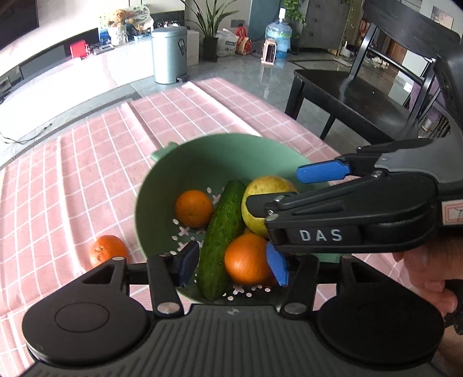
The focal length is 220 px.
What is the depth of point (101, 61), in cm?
107.1
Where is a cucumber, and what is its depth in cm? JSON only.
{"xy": [225, 227], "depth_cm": 22.2}
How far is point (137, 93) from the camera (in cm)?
124.8
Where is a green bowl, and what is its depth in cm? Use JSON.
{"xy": [203, 164], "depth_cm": 26.2}
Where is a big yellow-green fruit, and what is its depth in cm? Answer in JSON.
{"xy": [270, 184], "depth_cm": 20.7}
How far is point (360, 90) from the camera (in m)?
0.59
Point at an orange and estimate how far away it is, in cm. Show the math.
Position in the image: (193, 206)
Edges: (175, 208), (213, 208)
Apparent span = 213 - 175 = 38 px
True span ≈ 4.3 cm
Distance from the camera = focal length × true span / apparent span = 220 × 4.3 / 38 = 24.9 cm
